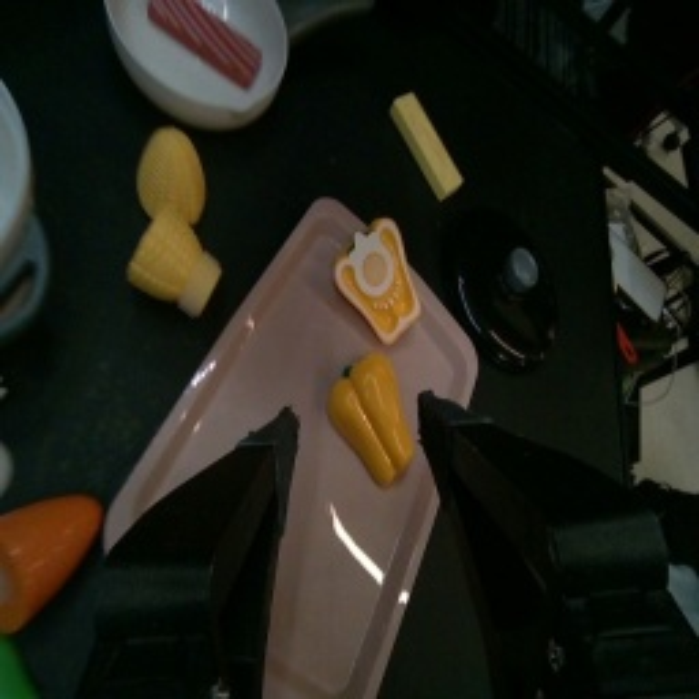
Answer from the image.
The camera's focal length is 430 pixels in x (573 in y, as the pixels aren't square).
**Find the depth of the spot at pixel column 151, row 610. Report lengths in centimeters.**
~6.8 cm

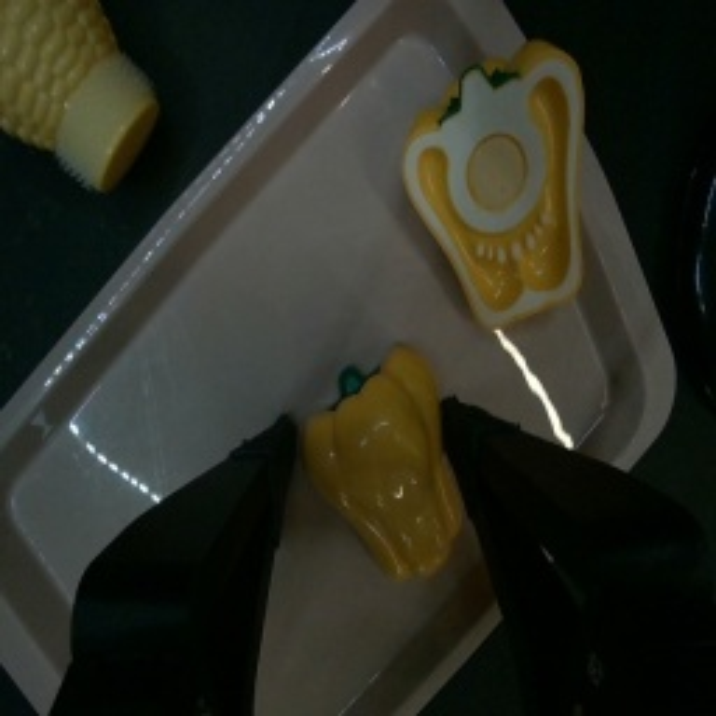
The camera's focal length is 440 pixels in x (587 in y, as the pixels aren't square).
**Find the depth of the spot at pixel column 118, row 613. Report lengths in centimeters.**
~6.9 cm

